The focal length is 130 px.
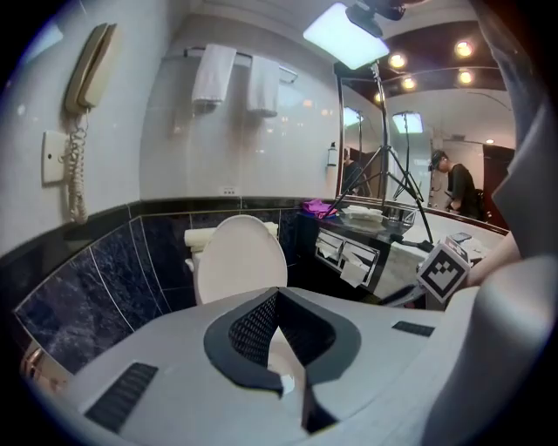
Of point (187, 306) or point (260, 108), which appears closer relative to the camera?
point (260, 108)

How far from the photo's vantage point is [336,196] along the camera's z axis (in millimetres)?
947

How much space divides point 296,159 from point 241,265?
626 millimetres

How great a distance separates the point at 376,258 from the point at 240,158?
71.7 cm

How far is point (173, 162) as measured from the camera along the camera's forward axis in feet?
1.468

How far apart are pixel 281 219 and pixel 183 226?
0.511 metres

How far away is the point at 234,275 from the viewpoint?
46.0 centimetres

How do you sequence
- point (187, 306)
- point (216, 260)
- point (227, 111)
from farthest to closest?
point (187, 306), point (227, 111), point (216, 260)

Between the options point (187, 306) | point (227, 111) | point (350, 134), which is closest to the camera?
point (227, 111)

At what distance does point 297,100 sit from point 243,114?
0.369m

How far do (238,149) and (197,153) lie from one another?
186mm

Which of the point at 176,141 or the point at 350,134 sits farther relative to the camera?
the point at 350,134

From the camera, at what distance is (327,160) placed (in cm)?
82.7

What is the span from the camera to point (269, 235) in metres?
0.515

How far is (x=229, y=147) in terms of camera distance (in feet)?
1.776

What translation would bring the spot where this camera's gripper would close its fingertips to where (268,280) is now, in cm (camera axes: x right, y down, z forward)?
(-3.8, 19.8, 41.2)

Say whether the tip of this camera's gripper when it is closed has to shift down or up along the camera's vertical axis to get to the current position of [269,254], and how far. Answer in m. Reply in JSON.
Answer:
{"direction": "down", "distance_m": 0.084}

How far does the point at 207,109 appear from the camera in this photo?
0.444 metres

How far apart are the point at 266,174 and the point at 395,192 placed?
940mm

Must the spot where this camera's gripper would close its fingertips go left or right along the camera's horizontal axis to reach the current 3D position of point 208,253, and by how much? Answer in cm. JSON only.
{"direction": "left", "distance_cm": 23.6}

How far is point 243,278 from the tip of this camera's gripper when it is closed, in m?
0.424

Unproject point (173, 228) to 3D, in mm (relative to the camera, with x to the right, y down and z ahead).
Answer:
(-463, 35, 510)

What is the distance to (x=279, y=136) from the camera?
63.5cm

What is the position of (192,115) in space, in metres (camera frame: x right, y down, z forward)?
(-0.366, -0.462, 0.423)

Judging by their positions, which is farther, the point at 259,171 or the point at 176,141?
the point at 259,171

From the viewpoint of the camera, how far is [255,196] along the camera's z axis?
657mm

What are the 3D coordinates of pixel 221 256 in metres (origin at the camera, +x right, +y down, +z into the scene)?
(-0.194, 0.125, 0.436)
